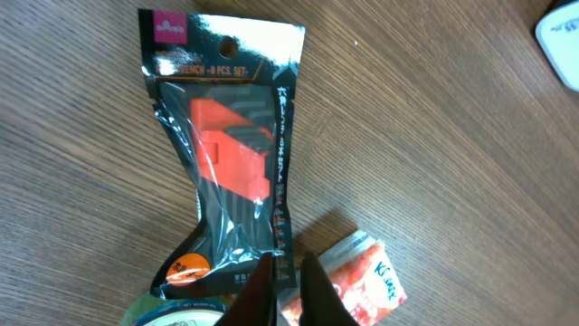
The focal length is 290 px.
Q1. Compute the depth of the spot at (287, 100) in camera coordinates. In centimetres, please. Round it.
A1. ~15 centimeters

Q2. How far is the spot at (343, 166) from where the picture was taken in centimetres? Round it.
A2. ~19 centimeters

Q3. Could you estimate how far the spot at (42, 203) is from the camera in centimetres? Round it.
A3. ~14 centimeters

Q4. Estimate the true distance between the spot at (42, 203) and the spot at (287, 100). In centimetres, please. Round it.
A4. ~13 centimeters

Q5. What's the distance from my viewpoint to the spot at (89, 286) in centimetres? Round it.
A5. ~15 centimeters

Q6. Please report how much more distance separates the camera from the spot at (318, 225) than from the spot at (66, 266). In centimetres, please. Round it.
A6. ~5 centimeters

